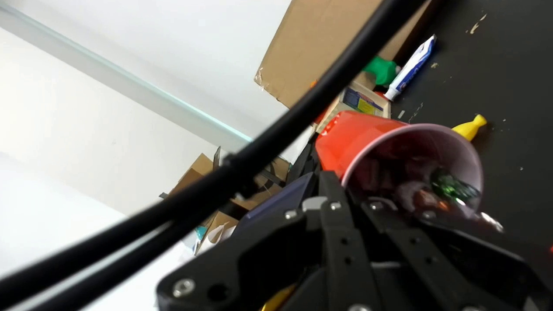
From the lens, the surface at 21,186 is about 1.785 m away.
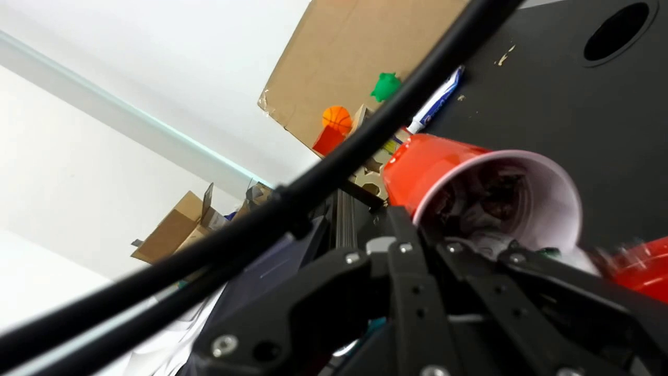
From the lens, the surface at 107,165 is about 1.580 m away.
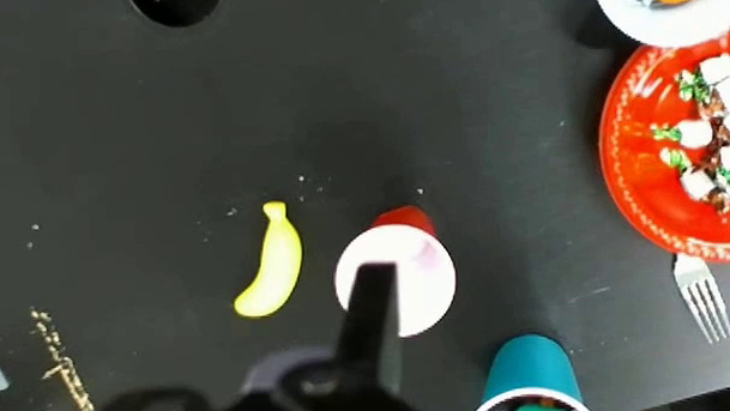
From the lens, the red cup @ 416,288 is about 0.654 m away.
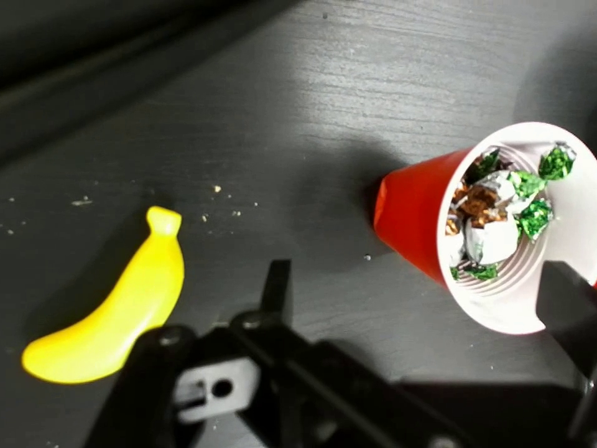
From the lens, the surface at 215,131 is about 0.233 m away.
